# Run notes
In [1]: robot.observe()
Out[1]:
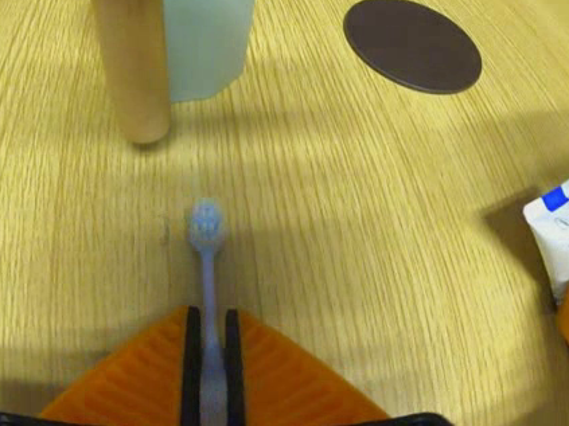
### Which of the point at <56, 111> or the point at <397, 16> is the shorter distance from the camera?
The point at <56, 111>

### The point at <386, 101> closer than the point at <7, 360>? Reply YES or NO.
NO

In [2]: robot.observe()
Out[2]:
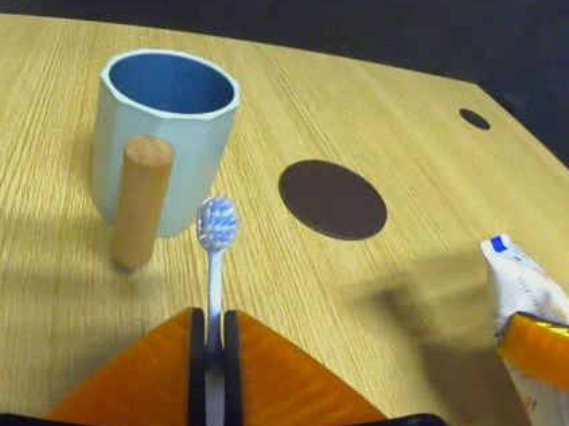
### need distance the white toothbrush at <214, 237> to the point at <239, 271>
About 11.8 centimeters

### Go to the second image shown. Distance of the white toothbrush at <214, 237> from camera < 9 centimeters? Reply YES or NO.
NO

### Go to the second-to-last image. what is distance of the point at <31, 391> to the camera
About 14.6 centimeters

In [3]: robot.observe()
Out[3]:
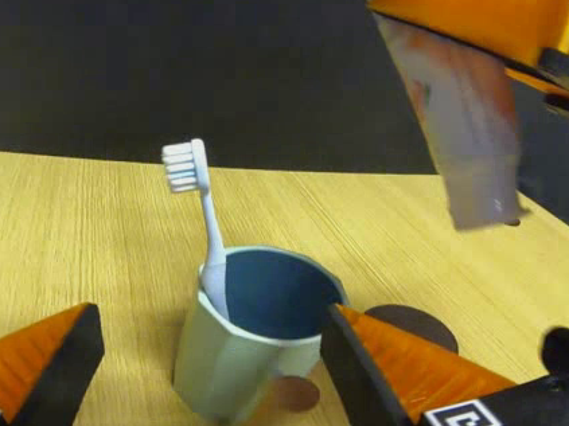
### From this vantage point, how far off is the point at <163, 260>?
About 36.0 centimeters

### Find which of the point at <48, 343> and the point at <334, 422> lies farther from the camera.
The point at <334, 422>

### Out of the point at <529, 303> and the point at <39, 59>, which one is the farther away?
The point at <529, 303>

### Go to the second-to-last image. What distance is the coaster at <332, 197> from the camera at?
About 35.9 centimeters

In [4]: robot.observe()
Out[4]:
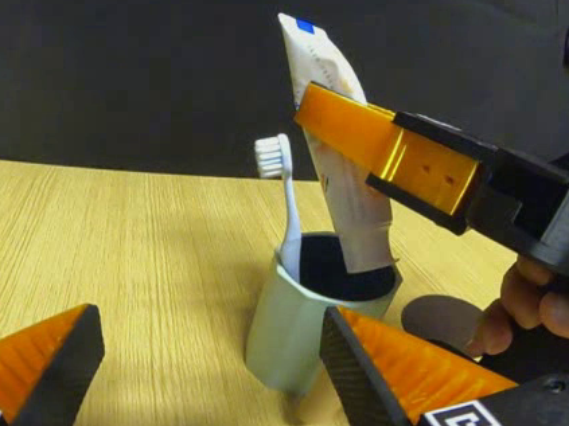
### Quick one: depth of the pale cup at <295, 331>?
About 25.2 centimeters

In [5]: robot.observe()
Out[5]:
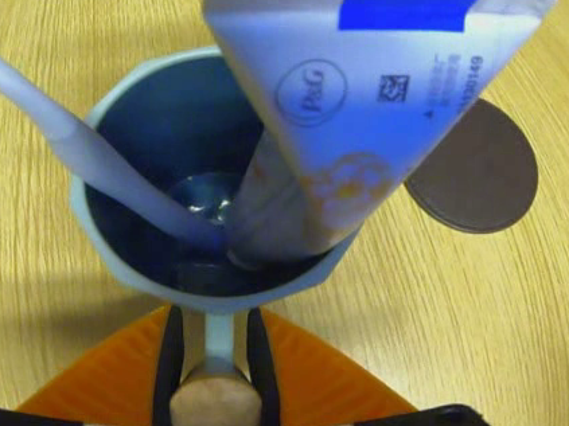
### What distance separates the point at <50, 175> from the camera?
About 25.0 centimeters

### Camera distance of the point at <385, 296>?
About 24.9 centimeters

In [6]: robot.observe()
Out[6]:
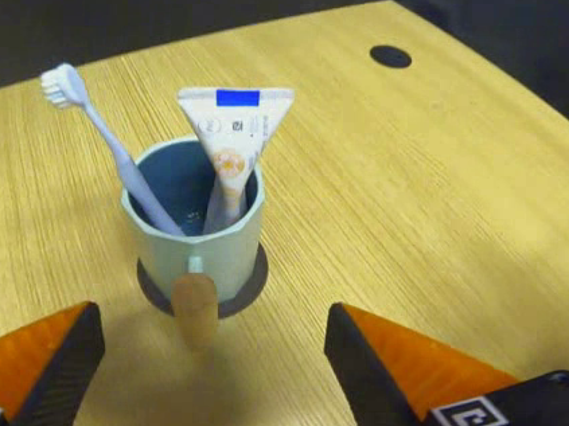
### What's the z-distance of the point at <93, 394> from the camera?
About 26.5 centimeters

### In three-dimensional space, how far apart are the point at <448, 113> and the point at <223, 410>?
About 44.4 centimeters

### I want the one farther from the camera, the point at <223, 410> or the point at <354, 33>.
The point at <354, 33>

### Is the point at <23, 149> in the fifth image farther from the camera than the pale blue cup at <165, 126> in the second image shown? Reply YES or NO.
YES

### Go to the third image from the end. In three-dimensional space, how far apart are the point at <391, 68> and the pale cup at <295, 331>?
About 40.9 centimeters

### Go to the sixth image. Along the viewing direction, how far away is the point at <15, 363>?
About 9.9 centimeters

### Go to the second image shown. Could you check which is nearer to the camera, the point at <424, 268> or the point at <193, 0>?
The point at <424, 268>

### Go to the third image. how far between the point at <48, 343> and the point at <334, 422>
About 21.4 centimeters

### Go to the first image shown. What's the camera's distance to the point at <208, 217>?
About 19.2 centimeters

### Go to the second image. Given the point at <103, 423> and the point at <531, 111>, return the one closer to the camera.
The point at <103, 423>

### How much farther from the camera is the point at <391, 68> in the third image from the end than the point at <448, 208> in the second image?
10.5 centimeters

